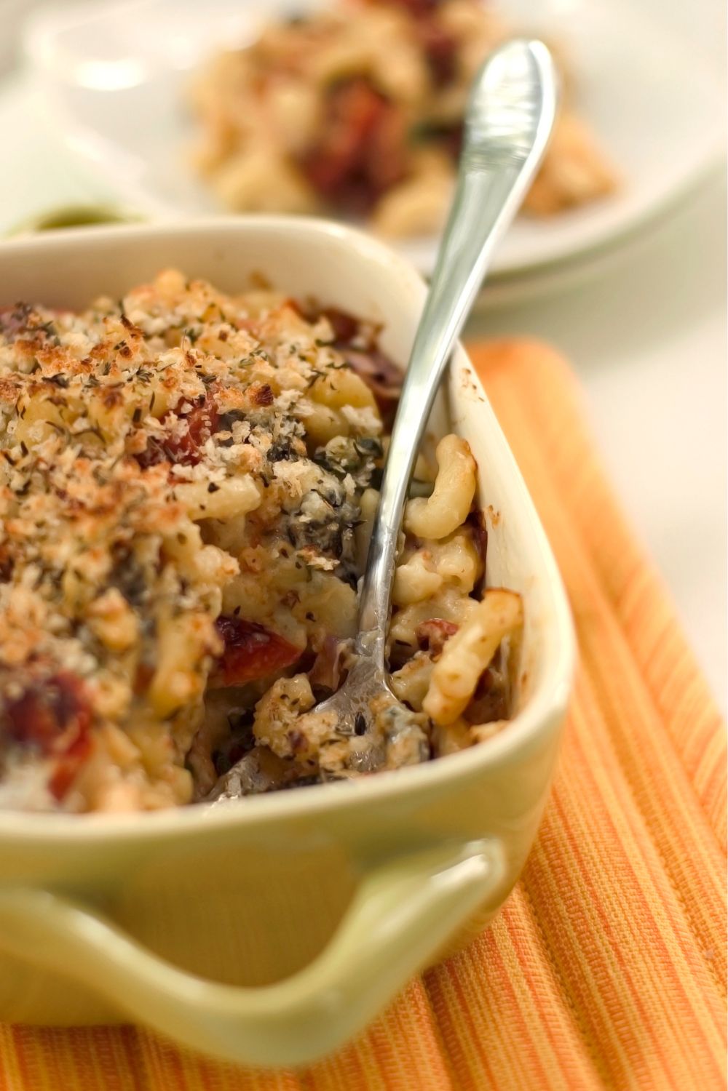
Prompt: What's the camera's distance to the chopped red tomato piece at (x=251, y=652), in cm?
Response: approximately 32.8cm

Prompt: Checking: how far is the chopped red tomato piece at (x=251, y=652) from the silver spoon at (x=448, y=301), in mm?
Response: approximately 98mm

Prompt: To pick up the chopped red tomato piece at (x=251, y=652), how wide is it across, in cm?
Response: approximately 1.2cm

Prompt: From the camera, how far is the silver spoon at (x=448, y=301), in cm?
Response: approximately 37.7cm

